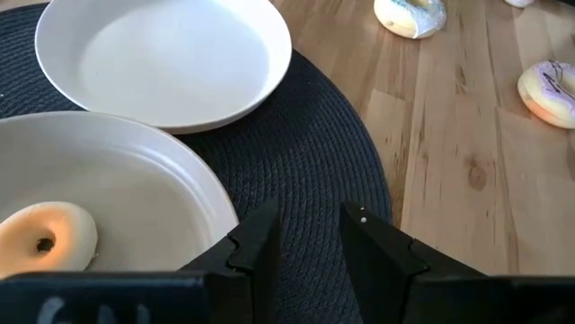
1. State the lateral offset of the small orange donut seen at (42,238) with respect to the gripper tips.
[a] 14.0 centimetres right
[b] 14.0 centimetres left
[b]
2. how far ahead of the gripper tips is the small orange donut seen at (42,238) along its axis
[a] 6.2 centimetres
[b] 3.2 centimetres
[b]
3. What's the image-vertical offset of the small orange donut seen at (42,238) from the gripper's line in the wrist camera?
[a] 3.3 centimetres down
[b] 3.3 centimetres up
[a]
